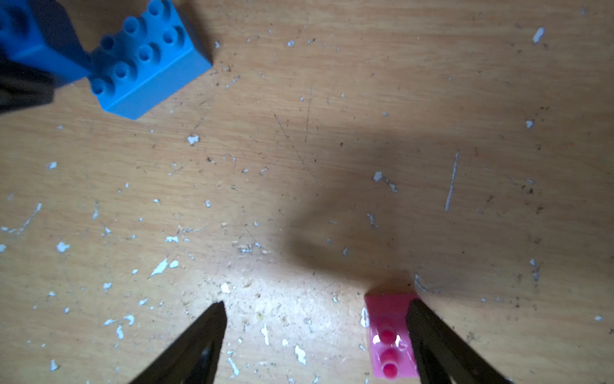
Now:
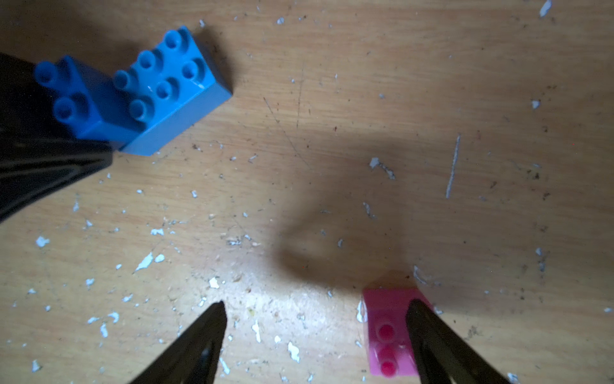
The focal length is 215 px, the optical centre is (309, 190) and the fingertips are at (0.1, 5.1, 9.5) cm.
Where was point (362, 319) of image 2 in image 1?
[365, 324]
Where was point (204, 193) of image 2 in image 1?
[217, 203]
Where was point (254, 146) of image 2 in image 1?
[265, 159]
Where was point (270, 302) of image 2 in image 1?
[278, 307]
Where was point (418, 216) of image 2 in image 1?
[419, 227]
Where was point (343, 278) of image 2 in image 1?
[348, 285]
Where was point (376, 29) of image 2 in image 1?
[380, 52]
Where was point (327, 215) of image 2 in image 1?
[333, 225]
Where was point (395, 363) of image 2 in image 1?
[397, 365]
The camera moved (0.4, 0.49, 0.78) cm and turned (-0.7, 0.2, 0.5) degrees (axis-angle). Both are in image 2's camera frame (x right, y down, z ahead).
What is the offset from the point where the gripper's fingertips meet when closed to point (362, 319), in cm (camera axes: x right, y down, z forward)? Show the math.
Same point in image 1: (365, 324)
Lens distortion: small
Corrected for the turn = (365, 324) rotated by (0.7, -0.2, -0.5) degrees = (365, 320)
Shift in x = 365 - 362 = 3 px, too small to triangulate
Depth by eye ≈ 12.3 cm
Right of the camera ≈ 3.0 cm
Down from the camera ≈ 6.9 cm
From the fingertips = (right, down, depth) - fingertips = (3.0, 6.9, 12.3) - (0.1, 5.1, 9.5) = (2.9, 1.8, 2.8) cm
Between the fingers? no
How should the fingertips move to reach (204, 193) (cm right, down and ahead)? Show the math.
Same point in image 1: (217, 203)
Lens distortion: small
Corrected for the turn = (217, 203) rotated by (0.7, -0.2, -0.5) degrees = (216, 201)
Shift in x = 216 - 204 = 12 px
Pixels from centre = 216 - 309 = -93 px
Depth = (focal length · move right - pixels from centre · move ahead) / shift = (215 · 0.4 - (-93) · 0.78) / 12 = (86 - (-72.54)) / 12 = 158.54 / 12 = 13.2 cm
Right of the camera = (x - centre x) · depth / focal length = (204 - 309) · 13.2 / 215 = -6.4 cm
Down from the camera = (y - centre y) · depth / focal length = (193 - 190) · 13.2 / 215 = 0.2 cm
From the fingertips = (right, down, depth) - fingertips = (-6.4, 0.2, 13.2) - (0.1, 5.1, 9.5) = (-6.5, -4.9, 3.7) cm
Between the fingers? no
